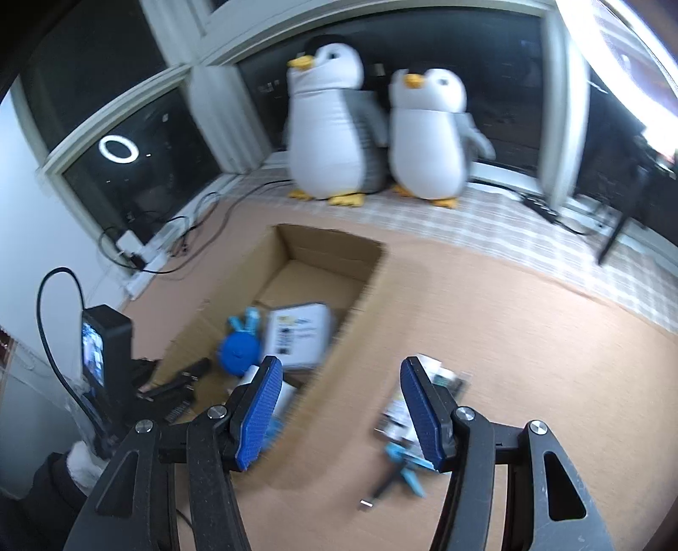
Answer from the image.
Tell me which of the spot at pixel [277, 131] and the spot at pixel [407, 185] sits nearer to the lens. The spot at pixel [407, 185]
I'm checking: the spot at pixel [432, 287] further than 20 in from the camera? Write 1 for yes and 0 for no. 0
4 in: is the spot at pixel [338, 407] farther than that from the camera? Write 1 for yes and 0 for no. 1
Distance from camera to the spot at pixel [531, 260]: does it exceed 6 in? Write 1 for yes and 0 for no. 1
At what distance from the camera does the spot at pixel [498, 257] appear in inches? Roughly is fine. 11 in
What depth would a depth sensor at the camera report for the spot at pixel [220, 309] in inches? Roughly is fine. 12 in
